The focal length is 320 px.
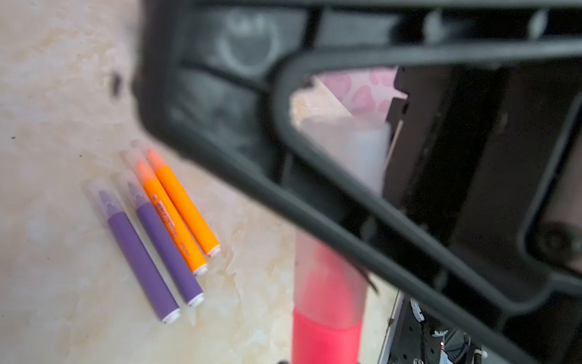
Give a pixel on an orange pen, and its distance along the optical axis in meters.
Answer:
(171, 222), 0.305 meters

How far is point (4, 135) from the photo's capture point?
285 mm

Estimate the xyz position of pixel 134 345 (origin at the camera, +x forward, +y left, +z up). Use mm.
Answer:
(250, 119, -118)

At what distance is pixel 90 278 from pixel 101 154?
116 millimetres

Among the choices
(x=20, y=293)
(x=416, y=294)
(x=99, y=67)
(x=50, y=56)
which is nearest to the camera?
(x=416, y=294)

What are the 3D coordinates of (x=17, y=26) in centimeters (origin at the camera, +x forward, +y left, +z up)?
(35.0, 27.3, 14.5)

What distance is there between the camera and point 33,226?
0.854 feet

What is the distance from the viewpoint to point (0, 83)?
1.011 feet

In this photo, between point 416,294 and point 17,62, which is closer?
point 416,294

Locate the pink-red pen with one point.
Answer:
(321, 341)

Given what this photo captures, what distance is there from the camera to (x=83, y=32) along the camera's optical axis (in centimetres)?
39.1

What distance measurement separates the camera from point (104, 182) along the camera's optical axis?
30.7 cm

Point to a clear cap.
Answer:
[327, 288]

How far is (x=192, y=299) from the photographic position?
280mm

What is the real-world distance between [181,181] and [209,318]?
5.45 inches

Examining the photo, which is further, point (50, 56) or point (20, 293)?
point (50, 56)

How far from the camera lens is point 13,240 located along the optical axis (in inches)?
9.79

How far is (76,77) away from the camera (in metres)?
0.35
